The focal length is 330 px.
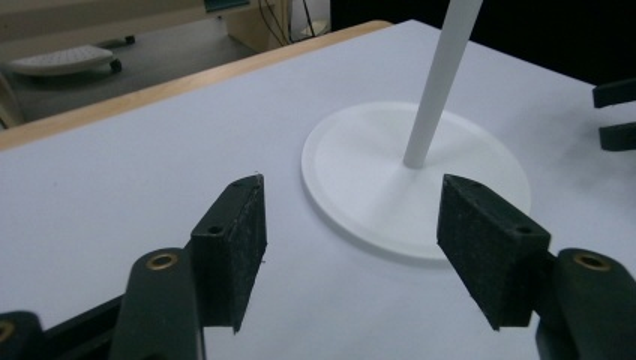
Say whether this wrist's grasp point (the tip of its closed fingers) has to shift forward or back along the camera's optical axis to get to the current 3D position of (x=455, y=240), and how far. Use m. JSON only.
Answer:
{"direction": "back", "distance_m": 0.020}

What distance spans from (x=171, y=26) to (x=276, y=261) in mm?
1312

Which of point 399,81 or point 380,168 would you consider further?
point 399,81

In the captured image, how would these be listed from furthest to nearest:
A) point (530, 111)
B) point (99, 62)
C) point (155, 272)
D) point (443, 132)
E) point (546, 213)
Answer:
point (99, 62) > point (530, 111) > point (443, 132) > point (546, 213) > point (155, 272)

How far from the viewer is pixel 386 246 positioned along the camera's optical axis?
9.47 inches

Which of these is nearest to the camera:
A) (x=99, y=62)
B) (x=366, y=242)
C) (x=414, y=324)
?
(x=414, y=324)

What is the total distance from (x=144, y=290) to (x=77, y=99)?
172.8 cm

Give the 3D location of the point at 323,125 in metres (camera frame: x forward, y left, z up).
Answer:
(0.346, -0.005, 0.058)

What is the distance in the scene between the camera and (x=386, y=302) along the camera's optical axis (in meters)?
0.216

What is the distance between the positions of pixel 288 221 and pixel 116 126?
0.223 m

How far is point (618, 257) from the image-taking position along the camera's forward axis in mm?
250

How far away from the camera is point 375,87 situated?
0.419 m

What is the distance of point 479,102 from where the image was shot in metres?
0.401

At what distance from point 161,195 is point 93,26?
3.808 ft

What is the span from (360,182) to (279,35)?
1470mm

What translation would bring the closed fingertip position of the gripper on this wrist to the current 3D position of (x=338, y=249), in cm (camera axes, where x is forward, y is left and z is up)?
(13.1, -0.5, -4.5)

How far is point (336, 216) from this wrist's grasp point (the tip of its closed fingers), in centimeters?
15.1

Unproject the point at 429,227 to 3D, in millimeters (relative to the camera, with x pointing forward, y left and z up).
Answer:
(260, -89, -38)

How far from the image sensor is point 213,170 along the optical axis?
0.300 meters

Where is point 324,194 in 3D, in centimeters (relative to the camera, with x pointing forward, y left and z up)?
(28.0, -0.6, -1.2)

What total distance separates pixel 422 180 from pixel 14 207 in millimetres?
343

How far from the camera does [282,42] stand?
1591 mm

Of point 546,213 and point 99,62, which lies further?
point 99,62

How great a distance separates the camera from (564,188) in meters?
0.301

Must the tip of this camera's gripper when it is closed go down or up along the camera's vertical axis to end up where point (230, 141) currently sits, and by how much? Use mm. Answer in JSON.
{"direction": "up", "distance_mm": 47}

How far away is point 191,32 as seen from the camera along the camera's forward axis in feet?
6.309
